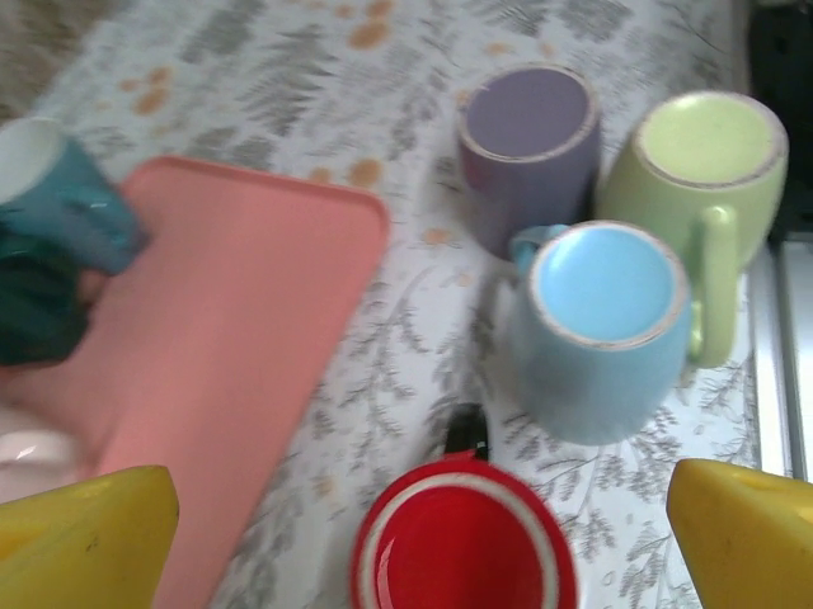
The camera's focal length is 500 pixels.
The green mug at pixel (43, 316): left or right of the hand?
Answer: Left.
How far forward must the end effector still travel before its fingertips draw level with the light blue mug at pixel (600, 329)? Measure in millimetres.
Answer: Approximately 90 mm.
How far ahead of the fingertips, in the direction they point, is the purple mug at pixel (529, 130)? Measure in millimetres.
Answer: Approximately 201 mm.
Is the light blue mug at pixel (600, 329) on the left or right of the gripper as seen in the photo?
Answer: Right.
Work out how far left or right the purple mug at pixel (529, 130) is from the claw. Measure in millimetres.
Answer: 59 mm right.
